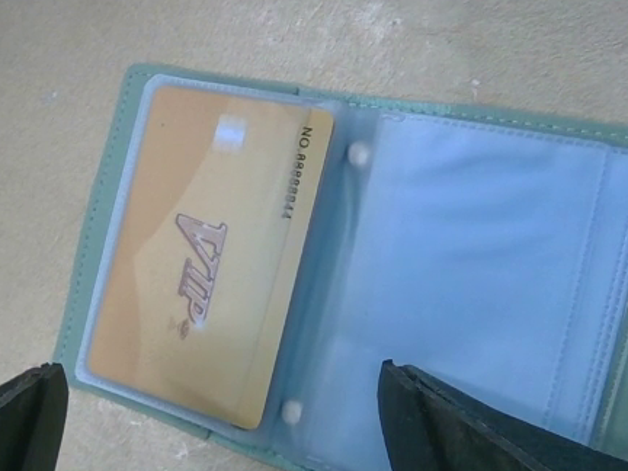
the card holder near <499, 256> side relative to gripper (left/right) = right
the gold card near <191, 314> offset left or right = 0.8 cm to the left
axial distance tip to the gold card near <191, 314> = 3.1 cm
